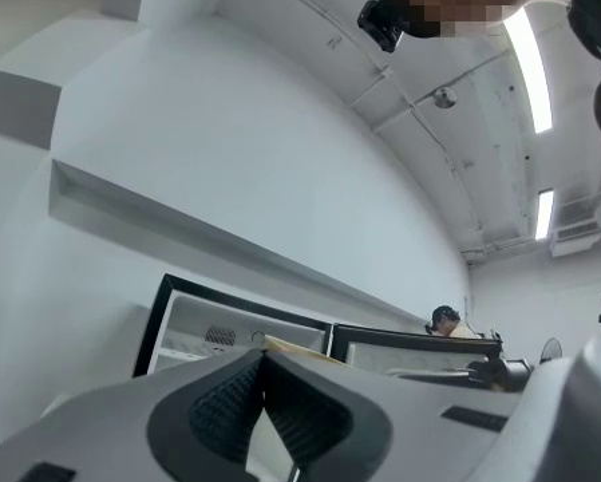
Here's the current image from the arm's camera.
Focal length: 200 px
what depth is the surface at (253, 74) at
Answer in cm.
106.4 cm.
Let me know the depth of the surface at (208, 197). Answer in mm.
684 mm.
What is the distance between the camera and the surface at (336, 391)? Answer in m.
0.064 m.
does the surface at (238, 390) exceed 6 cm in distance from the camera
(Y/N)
Y.
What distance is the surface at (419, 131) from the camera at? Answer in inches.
76.0 in.
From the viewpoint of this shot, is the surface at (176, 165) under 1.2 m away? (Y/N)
Y.
